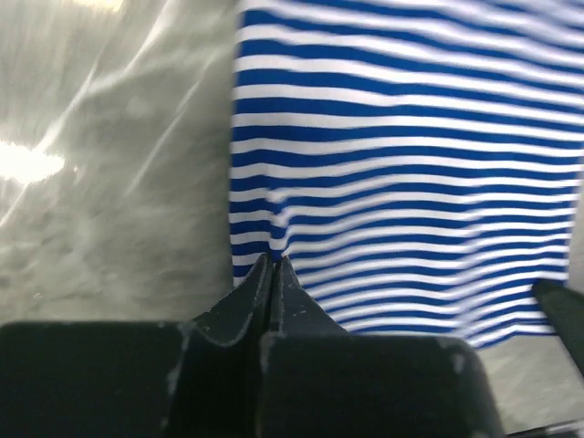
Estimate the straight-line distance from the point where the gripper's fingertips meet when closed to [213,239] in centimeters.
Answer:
3.0

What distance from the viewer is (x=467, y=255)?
0.216 m

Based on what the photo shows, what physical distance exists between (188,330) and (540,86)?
0.222 metres

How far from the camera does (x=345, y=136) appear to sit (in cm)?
15.8

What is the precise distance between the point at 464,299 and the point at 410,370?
0.227m

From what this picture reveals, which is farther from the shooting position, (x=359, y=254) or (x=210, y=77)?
(x=359, y=254)

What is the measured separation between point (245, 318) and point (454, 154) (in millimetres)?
150

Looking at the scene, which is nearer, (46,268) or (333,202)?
(46,268)

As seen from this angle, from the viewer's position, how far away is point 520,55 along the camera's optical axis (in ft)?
0.575

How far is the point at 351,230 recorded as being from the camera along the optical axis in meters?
0.180

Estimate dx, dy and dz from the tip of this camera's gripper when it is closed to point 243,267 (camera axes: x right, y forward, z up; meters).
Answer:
(-0.016, 0.016, -0.004)

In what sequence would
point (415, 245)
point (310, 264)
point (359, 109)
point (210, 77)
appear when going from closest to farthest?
1. point (210, 77)
2. point (359, 109)
3. point (310, 264)
4. point (415, 245)

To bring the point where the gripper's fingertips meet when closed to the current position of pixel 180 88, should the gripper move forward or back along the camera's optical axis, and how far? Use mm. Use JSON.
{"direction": "back", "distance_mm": 21}

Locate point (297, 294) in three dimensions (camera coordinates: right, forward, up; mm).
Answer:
(2, 101, -21)

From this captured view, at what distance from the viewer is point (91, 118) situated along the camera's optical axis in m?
0.120

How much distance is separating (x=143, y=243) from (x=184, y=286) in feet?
0.090

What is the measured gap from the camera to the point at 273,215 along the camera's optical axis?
6.25 inches

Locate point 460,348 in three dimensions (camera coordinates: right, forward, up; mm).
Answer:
(16, 33, -12)

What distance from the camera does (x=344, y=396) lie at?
0.030 metres

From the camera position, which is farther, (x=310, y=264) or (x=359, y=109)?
(x=310, y=264)

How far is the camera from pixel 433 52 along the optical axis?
0.160 metres

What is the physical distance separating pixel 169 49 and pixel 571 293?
0.922 feet

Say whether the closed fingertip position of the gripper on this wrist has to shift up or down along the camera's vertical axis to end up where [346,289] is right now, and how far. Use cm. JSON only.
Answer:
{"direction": "down", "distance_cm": 1.9}

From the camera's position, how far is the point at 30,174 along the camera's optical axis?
0.119 meters

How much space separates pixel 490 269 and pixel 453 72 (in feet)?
0.424

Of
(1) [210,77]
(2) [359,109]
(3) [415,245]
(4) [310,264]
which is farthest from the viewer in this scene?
(3) [415,245]

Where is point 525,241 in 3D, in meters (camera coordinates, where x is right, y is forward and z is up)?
(0.153, 0.231, -0.013)
